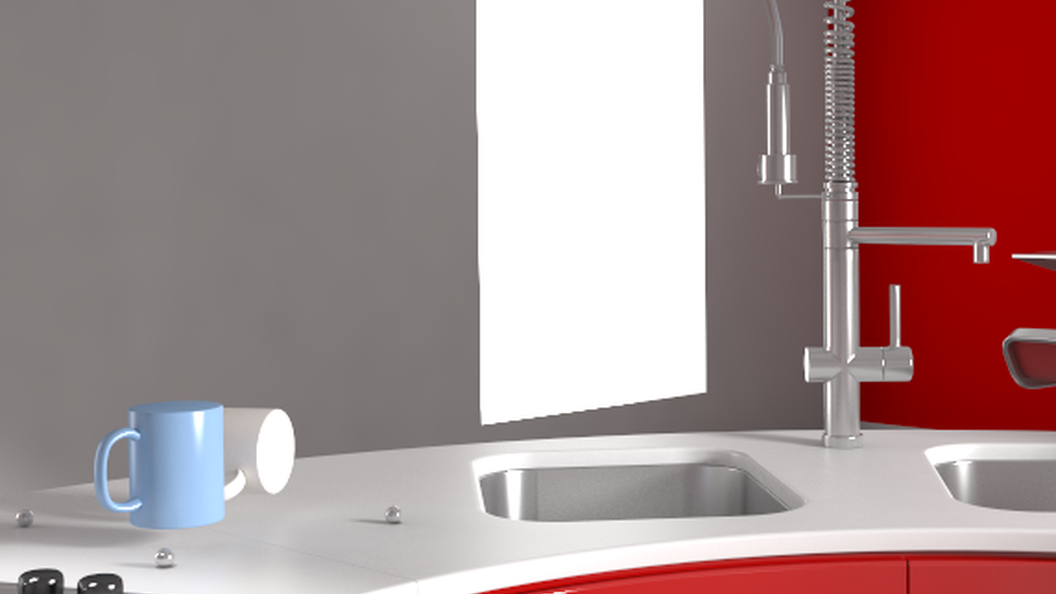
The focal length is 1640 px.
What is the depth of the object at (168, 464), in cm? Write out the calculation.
Edge pixels: (94, 464), (223, 464)
True span ≈ 11.1 cm
Span in pixels = 223 − 94 = 129 px
Depth = focal length × true span / span in pixels = 1640 × 11.1 / 129 = 141.1 cm
